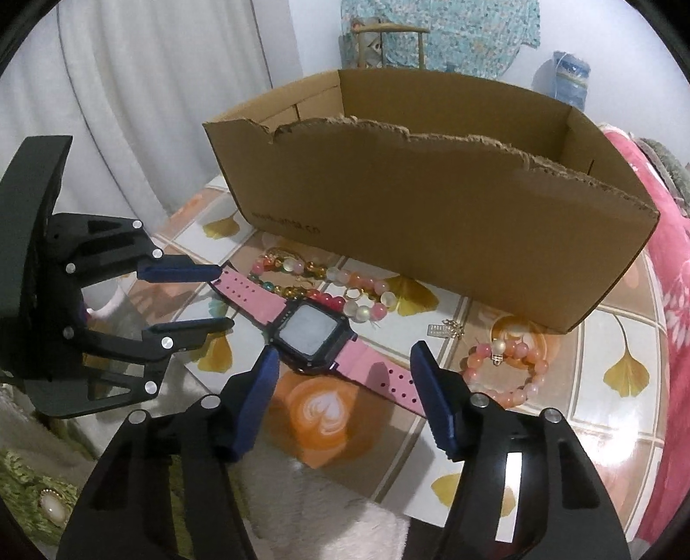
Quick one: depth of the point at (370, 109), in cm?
30.0 cm

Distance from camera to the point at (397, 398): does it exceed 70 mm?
yes

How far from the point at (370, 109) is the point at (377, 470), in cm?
37.3 cm

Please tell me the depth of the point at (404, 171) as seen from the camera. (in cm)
12.1 cm

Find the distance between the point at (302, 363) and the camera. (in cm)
14.6 cm

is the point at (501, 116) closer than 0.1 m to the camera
no

